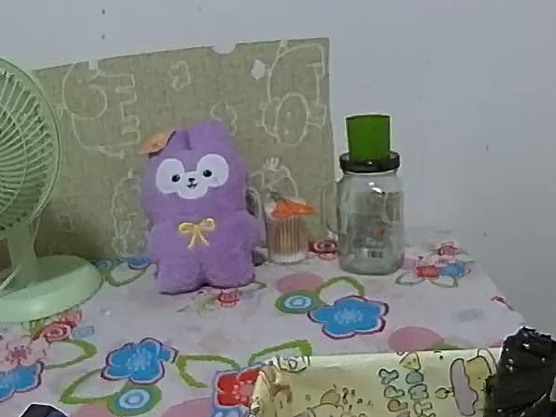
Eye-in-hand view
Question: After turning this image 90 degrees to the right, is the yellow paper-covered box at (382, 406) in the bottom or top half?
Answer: Bottom.

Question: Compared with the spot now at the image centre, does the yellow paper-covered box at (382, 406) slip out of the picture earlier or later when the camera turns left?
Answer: Earlier.

